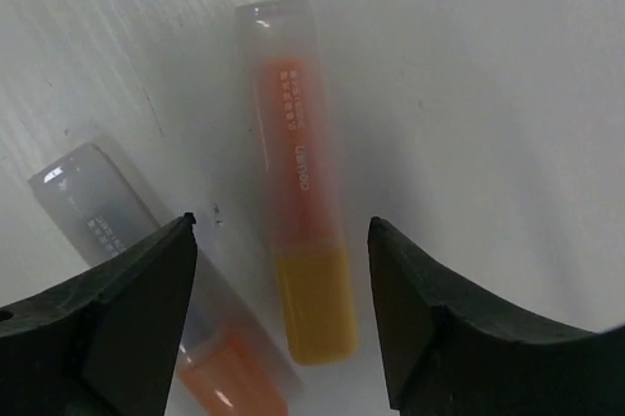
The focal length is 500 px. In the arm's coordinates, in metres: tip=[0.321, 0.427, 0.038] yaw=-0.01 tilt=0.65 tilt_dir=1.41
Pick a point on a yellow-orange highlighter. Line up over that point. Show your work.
Yellow-orange highlighter: at (276, 29)
Where the gripper would land: (279, 225)
Offset right in the image: about 0.000 m
Offset up in the image: about 0.059 m
Image right, in the arm's axes = (cos(yaw), sin(yaw)) = (cos(-0.01), sin(-0.01)) = (1.000, -0.010)
Image up, in the arm's axes = (-sin(yaw), cos(yaw)) = (0.010, 1.000)
Move = offset right * image right + offset up * image up = 0.000 * (1.000, -0.010) + 0.059 * (0.010, 1.000) = (0.001, 0.059) m
Target = tip + move = (0.321, 0.427) + (0.001, 0.059) = (0.322, 0.486) m
Distance to move = sqrt(0.001^2 + 0.059^2) = 0.059 m
Lined up to begin with (within 0.02 m)? 0.059 >= 0.02, so no
